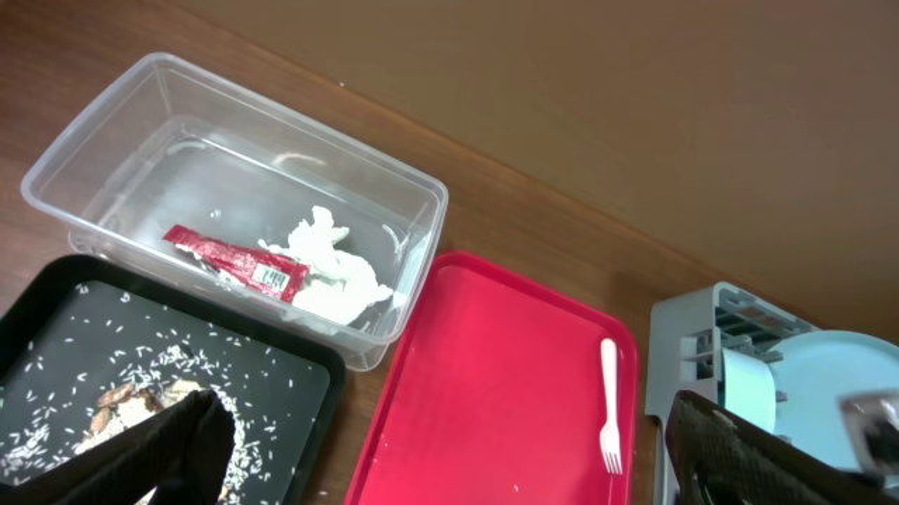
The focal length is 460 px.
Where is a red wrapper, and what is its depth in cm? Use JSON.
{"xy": [267, 271], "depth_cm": 44.3}
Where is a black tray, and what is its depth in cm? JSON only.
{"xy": [63, 341], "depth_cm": 39.3}
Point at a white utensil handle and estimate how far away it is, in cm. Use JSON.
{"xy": [610, 349], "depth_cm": 57.5}
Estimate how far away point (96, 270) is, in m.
0.415
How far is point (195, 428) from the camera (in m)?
0.083
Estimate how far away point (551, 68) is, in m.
0.518
